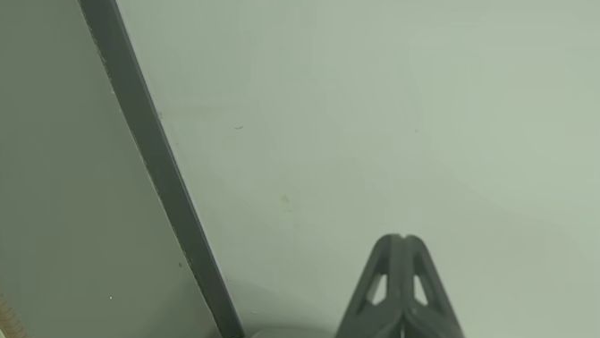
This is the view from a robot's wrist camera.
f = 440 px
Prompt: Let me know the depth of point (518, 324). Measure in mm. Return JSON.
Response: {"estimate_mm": 688}

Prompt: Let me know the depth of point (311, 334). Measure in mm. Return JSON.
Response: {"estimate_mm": 796}

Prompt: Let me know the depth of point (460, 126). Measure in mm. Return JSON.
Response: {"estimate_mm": 600}

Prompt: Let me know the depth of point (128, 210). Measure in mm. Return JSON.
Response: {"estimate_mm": 741}

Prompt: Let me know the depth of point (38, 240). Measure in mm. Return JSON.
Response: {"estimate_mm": 590}

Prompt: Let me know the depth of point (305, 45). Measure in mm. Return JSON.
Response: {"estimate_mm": 627}

